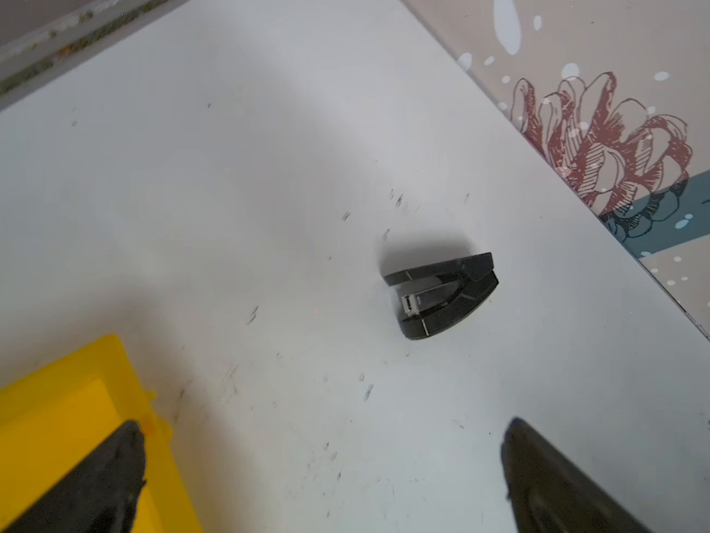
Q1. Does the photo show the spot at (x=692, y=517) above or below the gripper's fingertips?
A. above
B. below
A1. B

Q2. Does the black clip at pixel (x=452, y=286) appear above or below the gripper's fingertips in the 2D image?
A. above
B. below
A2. A

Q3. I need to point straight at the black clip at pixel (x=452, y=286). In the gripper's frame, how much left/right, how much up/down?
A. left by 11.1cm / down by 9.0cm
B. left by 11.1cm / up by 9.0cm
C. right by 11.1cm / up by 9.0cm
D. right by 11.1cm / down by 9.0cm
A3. D

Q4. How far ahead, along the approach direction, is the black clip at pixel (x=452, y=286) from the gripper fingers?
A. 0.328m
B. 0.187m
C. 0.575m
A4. B

